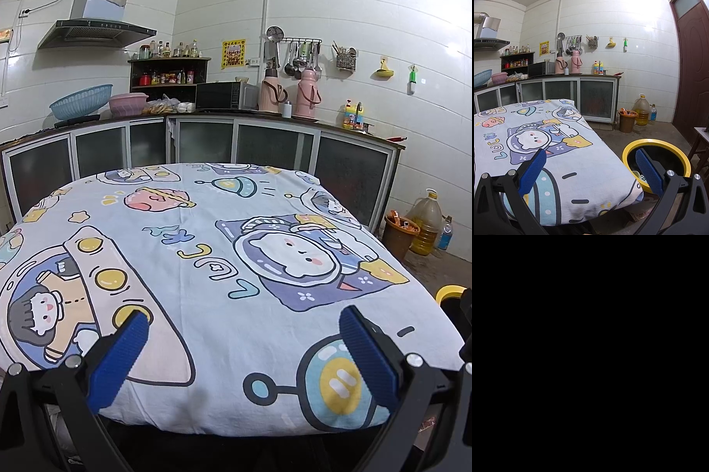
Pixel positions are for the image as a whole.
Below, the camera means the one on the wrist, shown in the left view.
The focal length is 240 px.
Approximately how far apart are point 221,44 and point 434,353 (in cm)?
265.9

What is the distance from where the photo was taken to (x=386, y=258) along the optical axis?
0.38 meters

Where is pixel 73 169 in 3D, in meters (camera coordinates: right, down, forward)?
(-1.080, -0.453, 1.275)

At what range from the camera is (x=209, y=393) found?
0.17 metres

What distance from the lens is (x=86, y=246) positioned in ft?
1.12

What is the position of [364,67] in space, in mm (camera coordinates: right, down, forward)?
(1008, -1364, 1333)

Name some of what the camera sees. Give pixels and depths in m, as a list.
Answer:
- cartoon-print cloth [205,252]: 0.360 m

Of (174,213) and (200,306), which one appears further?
(174,213)

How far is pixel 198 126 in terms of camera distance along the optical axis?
5.701 feet

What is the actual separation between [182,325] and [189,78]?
2603 millimetres

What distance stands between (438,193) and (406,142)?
51.3cm

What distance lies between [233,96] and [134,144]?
2.890ft

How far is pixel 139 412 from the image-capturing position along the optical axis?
0.15m

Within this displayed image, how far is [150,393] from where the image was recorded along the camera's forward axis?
16.2 cm

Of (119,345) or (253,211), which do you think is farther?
(253,211)

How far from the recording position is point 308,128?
51.55 inches

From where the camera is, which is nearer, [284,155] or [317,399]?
[317,399]

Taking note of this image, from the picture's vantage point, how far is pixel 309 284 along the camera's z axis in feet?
1.02
